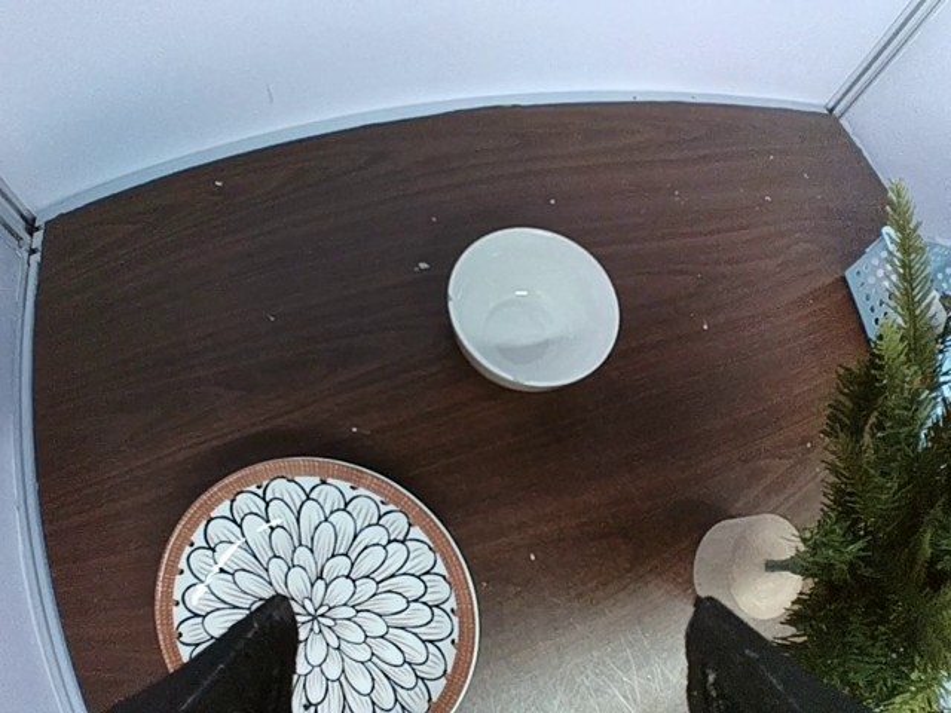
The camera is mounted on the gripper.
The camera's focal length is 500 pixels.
How far should the end effector advance along its axis to be level with the plate at x=321, y=534? Answer in inches. Digits only. 6.6
Does the white bowl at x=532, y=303 lie left or right of the jaws? right
How much farther forward along the gripper's pointing direction is the white bowl than the fingertips? Answer in inches. Digits only. 11.9
Could you work out how far sideways the hand has to go to line up with the plate at x=321, y=534? Answer in inches. Digits only. Use signs: + is right. -4.4
